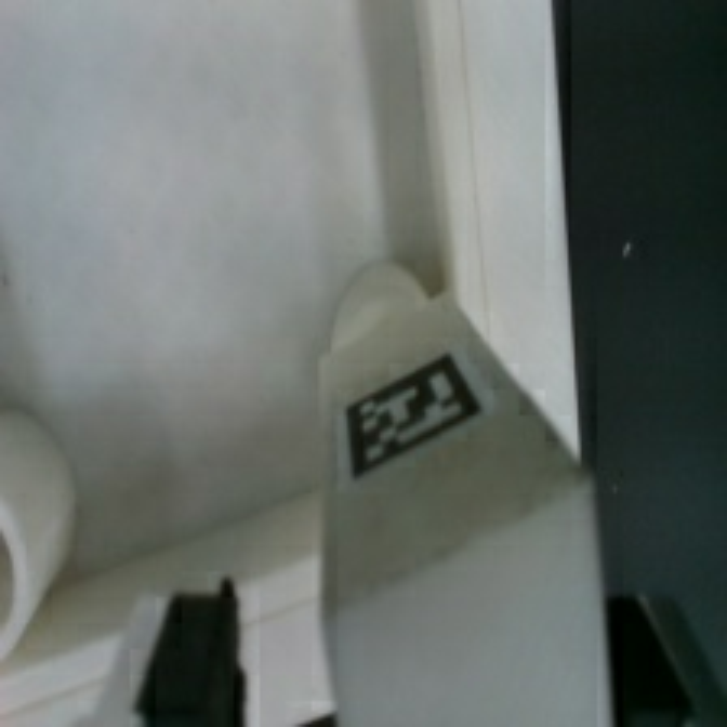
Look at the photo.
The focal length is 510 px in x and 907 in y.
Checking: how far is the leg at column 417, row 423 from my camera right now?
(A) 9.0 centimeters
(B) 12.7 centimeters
(A)

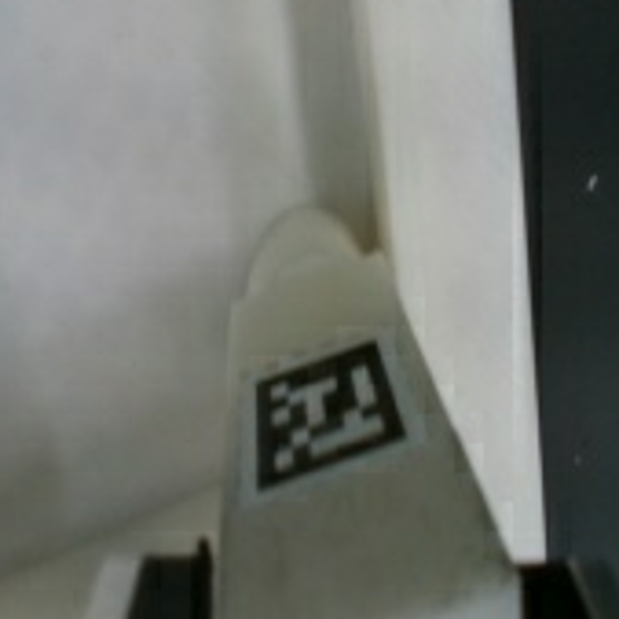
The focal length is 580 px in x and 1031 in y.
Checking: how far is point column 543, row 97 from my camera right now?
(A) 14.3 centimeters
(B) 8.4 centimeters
(A)

